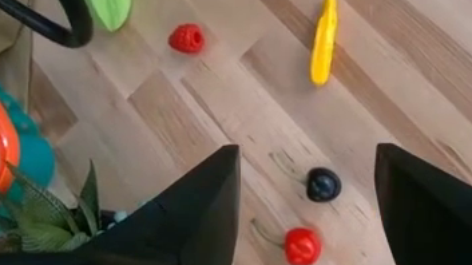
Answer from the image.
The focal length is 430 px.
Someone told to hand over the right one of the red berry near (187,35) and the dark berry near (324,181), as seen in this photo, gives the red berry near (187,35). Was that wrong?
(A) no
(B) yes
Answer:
B
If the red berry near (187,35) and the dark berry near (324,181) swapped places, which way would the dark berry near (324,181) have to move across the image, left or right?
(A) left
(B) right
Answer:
A
